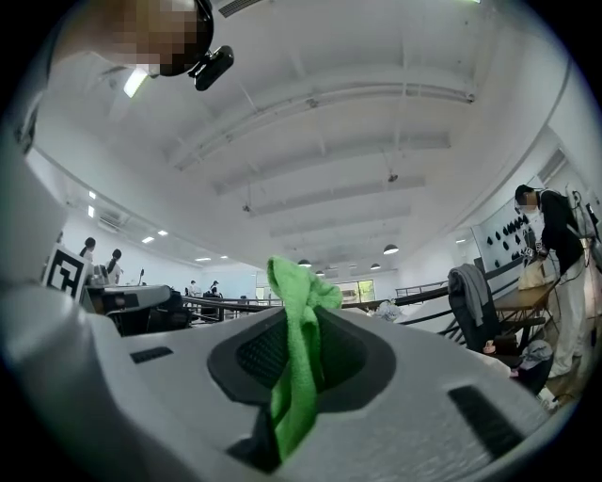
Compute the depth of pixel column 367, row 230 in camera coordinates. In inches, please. 205
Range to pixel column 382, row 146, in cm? 234
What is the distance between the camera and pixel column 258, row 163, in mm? 2742
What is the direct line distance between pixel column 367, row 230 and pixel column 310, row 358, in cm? 575
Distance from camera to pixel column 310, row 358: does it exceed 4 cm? yes
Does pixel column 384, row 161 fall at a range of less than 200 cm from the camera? no
